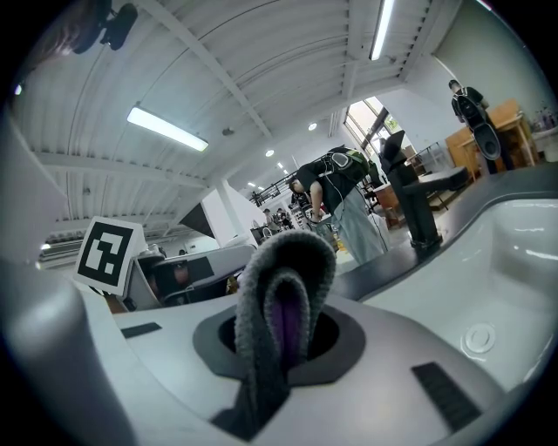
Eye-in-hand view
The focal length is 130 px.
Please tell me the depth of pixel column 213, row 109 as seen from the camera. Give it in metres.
approx. 1.44 metres
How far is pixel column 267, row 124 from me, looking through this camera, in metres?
approx. 2.26 metres
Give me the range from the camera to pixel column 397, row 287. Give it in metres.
approx. 0.15 metres
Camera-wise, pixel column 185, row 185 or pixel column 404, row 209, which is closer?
pixel column 404, row 209
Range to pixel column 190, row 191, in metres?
approx. 3.02 metres
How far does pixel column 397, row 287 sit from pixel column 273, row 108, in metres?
approx. 2.85 metres
